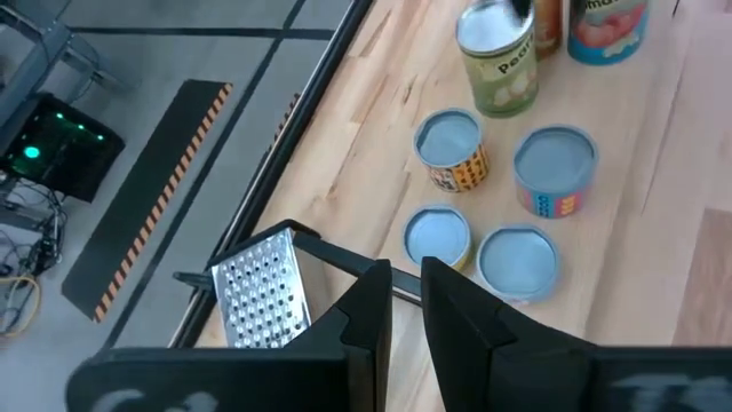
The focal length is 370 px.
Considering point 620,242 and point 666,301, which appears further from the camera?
point 620,242

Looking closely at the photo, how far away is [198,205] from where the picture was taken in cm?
195.8

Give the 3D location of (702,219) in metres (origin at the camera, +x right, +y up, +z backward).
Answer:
(0.297, -0.008, -0.326)

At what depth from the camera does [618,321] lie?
32.3 cm

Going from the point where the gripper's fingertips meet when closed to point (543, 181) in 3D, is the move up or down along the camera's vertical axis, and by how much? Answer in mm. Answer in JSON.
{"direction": "up", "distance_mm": 43}

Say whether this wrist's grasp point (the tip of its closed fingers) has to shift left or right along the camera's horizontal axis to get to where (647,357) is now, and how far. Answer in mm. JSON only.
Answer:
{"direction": "right", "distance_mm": 16}

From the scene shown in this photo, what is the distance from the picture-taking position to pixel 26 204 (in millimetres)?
2571

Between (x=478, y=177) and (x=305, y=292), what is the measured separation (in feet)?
0.708

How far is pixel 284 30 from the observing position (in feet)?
7.384

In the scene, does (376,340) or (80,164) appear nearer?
(376,340)

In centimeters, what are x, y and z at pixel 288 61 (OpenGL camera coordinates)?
(-46.2, 84.9, -211.1)

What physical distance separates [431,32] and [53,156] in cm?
264.4

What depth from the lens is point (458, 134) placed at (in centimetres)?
35.1

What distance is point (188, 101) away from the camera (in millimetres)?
2372

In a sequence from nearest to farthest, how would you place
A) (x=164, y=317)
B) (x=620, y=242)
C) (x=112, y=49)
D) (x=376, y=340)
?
1. (x=376, y=340)
2. (x=620, y=242)
3. (x=164, y=317)
4. (x=112, y=49)

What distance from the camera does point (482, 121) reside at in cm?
40.8

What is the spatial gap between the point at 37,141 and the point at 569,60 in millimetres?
2833

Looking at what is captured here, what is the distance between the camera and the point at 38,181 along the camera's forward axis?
2.209 metres

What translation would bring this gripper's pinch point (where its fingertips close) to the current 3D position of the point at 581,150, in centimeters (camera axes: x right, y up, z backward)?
(16.2, 6.7, -19.0)

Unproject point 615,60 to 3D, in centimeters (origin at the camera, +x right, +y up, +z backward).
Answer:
(24.6, 14.9, -36.6)

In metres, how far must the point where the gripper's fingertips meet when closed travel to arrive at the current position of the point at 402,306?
0.312

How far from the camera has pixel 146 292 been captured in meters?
1.875

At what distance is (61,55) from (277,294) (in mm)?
2867

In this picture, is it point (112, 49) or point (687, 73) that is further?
point (112, 49)

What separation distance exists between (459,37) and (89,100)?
3.644m

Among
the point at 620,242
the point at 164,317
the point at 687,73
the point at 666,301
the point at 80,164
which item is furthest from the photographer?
the point at 80,164

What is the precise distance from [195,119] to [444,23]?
6.896ft
